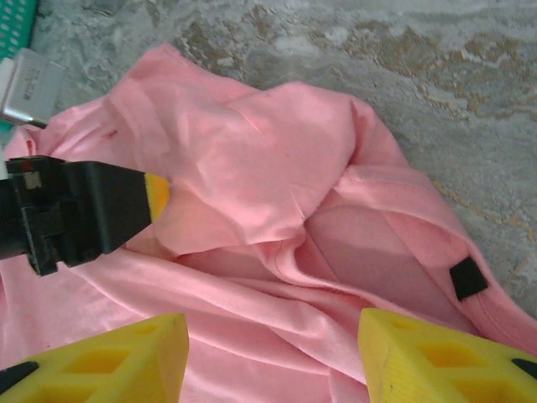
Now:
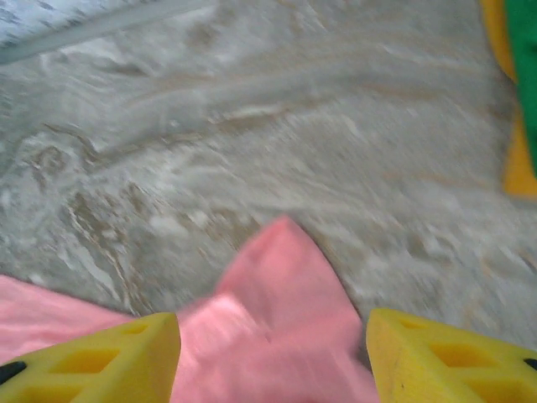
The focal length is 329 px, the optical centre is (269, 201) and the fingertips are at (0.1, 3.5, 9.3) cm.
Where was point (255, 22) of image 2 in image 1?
out of view
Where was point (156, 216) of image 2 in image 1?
[283, 37]
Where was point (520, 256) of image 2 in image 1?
out of view
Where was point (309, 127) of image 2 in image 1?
out of view
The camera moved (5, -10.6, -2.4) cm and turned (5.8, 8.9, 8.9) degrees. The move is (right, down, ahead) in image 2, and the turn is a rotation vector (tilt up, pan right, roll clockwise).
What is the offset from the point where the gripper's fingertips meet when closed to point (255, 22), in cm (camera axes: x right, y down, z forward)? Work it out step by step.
In image 1: out of view, so can't triangulate
Depth by eye ≈ 26.8 cm
Right of the camera ≈ -1.2 cm
Down from the camera ≈ -14.8 cm
From the fingertips = (right, down, depth) - fingertips = (-1.2, -14.8, 26.8) - (0.1, 3.5, 9.3) = (-1.3, -18.3, 17.5) cm
If I closed now, would that point be between the fingertips? no
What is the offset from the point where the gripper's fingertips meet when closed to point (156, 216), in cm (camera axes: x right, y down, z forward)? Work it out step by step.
In image 1: (283, 37)
Lens distortion: small
Corrected for the turn = (283, 37) rotated by (-5.8, -8.9, -8.9) degrees = (210, 79)
Parallax in y = 79 - 216 = -137 px
Pixels from centre = 79 - 201 = -122 px
Depth = (focal length × move down - pixels from centre × move ahead) / parallax = (329 × (-10.6) - (-122) × (-2.4)) / (-137) = (-3487.4 - 292.8) / (-137) = -3780.2 / (-137) = 27.6 cm
Right of the camera = (x - centre x) × depth / focal length = (156 - 269) × 27.6 / 329 = -9.5 cm
Down from the camera = (y - centre y) × depth / focal length = (216 - 201) × 27.6 / 329 = 1.3 cm
From the fingertips = (right, down, depth) - fingertips = (-9.5, 1.3, 27.6) - (0.1, 3.5, 9.3) = (-9.6, -2.2, 18.3) cm
If I closed now, would that point be between the fingertips? no
